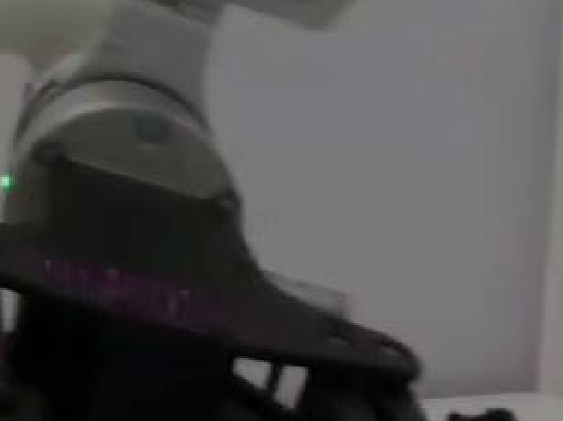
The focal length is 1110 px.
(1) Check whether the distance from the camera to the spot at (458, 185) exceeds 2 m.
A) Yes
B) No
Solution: B) No
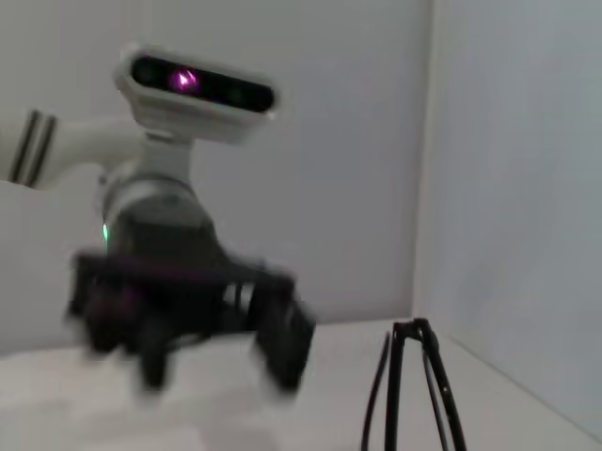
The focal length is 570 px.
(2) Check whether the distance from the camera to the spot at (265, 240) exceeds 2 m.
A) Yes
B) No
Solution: B) No
